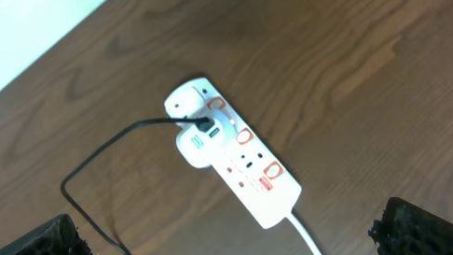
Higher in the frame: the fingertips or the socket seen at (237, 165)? the socket seen at (237, 165)
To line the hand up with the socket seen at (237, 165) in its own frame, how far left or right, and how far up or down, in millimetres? right by 19, down by 130
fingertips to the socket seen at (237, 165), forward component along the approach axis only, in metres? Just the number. 0.246
